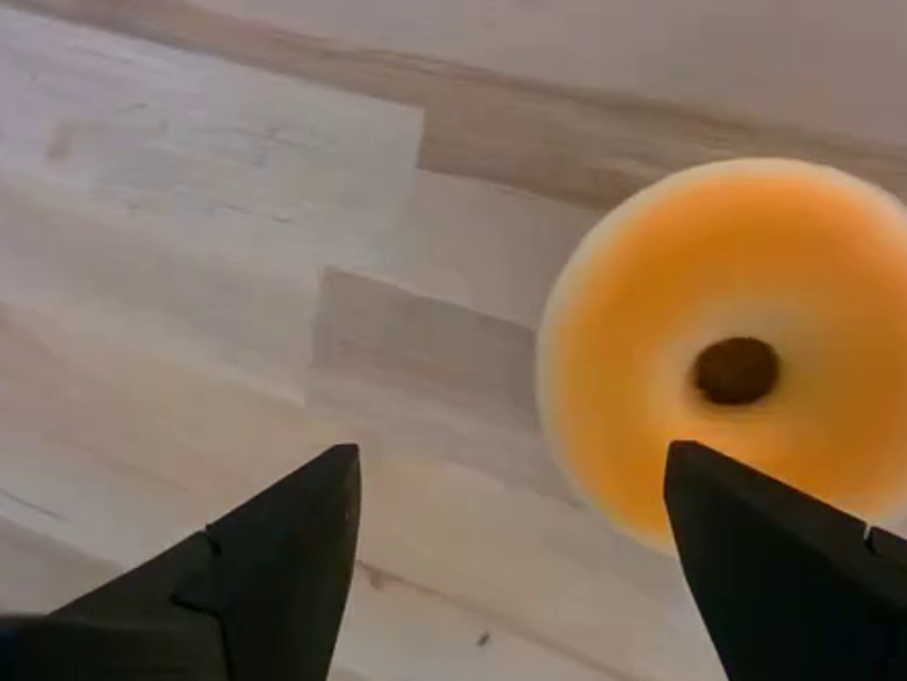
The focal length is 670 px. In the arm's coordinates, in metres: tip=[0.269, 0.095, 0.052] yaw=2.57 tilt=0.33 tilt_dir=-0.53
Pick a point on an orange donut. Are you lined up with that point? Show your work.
Orange donut: at (757, 352)
Going straight down, the gripper lands at: (573, 392)
Offset right in the picture ≈ 0.036 m
Offset up in the picture ≈ 0.011 m
Picture right, in the arm's axes = (cos(yaw), sin(yaw)) = (cos(2.57), sin(2.57)) = (-0.841, 0.541)
Picture up, in the arm's axes = (-sin(yaw), cos(yaw)) = (-0.541, -0.841)
Move = offset right * picture right + offset up * picture up = 0.036 * (-0.841, 0.541) + 0.011 * (-0.541, -0.841) = (-0.036, 0.010) m
Target = tip + move = (0.269, 0.095) + (-0.036, 0.010) = (0.233, 0.105) m
Length of the move = sqrt((-0.036)^2 + 0.010^2) = 0.037 m
Lined up (within 0.02 m)? 0.037 >= 0.02, so no
